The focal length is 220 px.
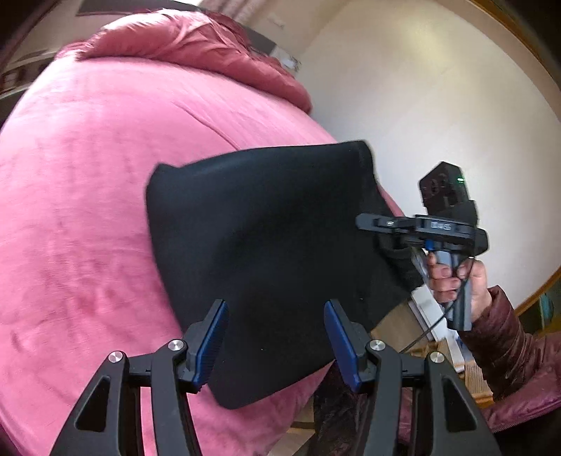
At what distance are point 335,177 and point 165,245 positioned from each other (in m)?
0.187

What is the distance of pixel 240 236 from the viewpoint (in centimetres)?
18.9

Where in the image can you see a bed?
(88, 175)

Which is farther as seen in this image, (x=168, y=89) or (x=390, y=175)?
(x=390, y=175)

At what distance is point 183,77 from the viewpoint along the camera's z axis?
573 mm

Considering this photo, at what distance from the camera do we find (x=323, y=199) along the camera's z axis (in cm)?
21.4

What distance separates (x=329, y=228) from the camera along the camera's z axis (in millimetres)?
215

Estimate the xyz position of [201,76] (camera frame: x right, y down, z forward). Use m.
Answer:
(-0.320, -0.714, 0.676)

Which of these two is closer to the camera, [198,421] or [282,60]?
[198,421]

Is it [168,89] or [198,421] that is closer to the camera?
[198,421]

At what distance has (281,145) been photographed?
60.2 centimetres

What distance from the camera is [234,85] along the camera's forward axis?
2.731ft

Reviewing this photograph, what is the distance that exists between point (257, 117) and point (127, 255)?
67.6cm

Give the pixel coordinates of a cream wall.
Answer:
[438, 88]

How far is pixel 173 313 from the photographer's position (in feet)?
0.617

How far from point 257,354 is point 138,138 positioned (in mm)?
358

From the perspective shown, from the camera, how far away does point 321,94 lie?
170.8 centimetres

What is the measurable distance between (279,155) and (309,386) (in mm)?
275

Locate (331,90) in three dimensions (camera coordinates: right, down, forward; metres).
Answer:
(0.532, -1.470, 1.639)
